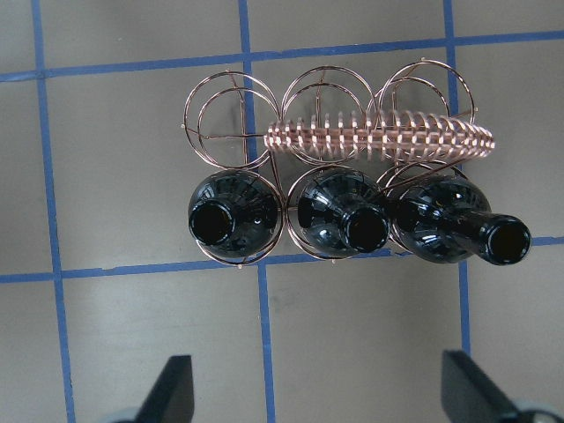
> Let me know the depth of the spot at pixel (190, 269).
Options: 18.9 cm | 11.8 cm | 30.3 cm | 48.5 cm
48.5 cm
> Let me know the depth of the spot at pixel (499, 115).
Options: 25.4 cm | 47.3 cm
47.3 cm
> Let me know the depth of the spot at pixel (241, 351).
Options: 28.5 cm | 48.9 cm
48.9 cm
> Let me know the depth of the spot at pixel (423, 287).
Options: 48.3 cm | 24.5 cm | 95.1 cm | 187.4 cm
48.3 cm
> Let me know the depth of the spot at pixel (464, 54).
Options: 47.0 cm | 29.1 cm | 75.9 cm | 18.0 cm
47.0 cm
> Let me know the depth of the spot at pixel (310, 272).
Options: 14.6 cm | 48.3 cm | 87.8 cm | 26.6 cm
48.3 cm
